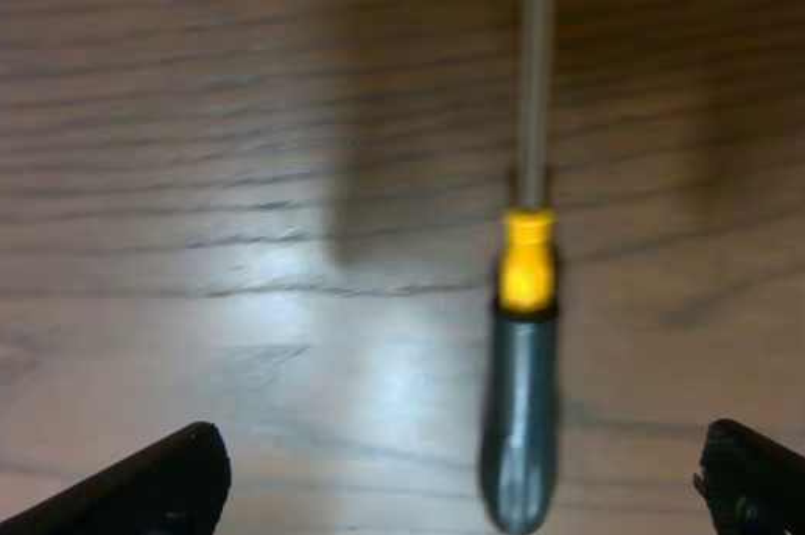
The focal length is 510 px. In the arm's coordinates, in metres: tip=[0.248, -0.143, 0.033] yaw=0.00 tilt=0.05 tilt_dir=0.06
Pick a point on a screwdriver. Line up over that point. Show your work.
Screwdriver: pixel (519, 426)
Going straight down, the gripper lands at: (447, 332)
Error right in the image: about 0.018 m
Error up in the image: about -0.019 m
Image right, in the arm's axes = (cos(yaw), sin(yaw)) = (cos(0.00), sin(0.00)) = (1.000, 0.000)
Image up, in the arm's axes = (-sin(yaw), cos(yaw)) = (0.000, 1.000)
Move = error right * image right + error up * image up = 0.018 * (1.000, 0.000) + (-0.019) * (0.000, 1.000) = (0.018, -0.019) m
New position = tip + move = (0.248, -0.143) + (0.018, -0.019) = (0.266, -0.162) m
Distance to move = sqrt(0.018^2 + (-0.019)^2) = 0.026 m
Lined up before moving (within 0.02 m)? 0.026 >= 0.02, so no
